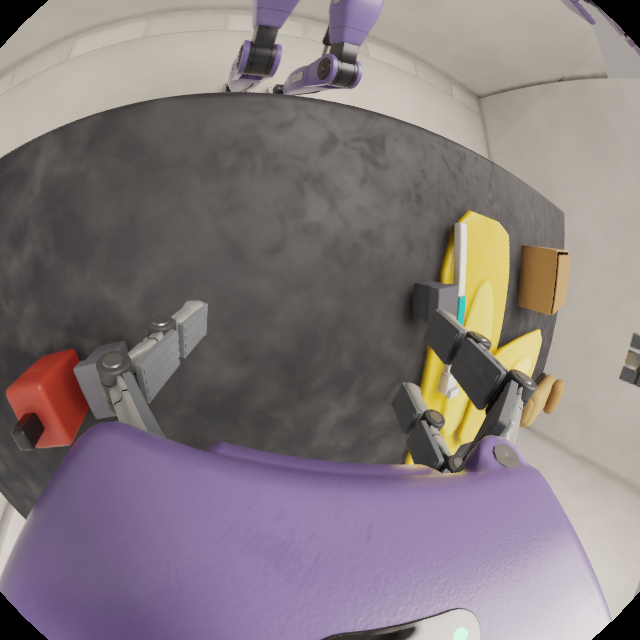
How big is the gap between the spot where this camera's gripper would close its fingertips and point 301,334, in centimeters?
9.1

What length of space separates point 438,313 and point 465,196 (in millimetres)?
279

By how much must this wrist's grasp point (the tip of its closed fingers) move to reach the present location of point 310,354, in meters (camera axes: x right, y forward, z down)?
(-0.006, 0.100, 0.021)

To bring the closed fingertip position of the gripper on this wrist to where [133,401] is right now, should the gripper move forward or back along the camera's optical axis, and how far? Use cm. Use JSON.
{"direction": "back", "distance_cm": 8.6}

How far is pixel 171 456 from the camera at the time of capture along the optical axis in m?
0.025

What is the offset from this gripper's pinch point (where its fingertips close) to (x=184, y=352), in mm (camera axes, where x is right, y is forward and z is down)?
(-64, -32, 4)

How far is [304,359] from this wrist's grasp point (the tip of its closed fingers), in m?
0.102

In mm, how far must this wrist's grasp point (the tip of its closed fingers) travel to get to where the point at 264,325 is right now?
85

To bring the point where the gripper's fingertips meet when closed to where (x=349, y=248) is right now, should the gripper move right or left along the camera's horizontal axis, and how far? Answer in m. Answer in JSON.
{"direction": "right", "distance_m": 0.032}

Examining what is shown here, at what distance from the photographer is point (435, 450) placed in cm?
10.6

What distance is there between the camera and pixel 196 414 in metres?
0.208

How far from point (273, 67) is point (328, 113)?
0.407 meters

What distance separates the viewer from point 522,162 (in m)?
1.170

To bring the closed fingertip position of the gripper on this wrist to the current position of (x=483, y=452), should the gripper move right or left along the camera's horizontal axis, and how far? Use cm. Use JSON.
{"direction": "right", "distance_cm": 3.7}

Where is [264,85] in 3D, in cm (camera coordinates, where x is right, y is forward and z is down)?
(-23.0, 70.9, -97.1)

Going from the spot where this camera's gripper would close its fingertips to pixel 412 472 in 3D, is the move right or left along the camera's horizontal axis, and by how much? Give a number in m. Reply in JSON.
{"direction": "right", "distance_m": 0.021}

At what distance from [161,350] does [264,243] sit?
0.445 ft

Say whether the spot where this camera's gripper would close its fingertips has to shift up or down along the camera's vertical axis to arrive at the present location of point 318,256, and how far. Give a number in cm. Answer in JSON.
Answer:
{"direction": "up", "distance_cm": 7.0}

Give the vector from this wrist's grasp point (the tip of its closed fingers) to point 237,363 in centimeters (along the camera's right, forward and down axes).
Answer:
(-7.0, 6.9, 2.6)

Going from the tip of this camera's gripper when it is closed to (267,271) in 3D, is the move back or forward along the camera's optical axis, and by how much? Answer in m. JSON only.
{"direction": "forward", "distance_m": 0.061}
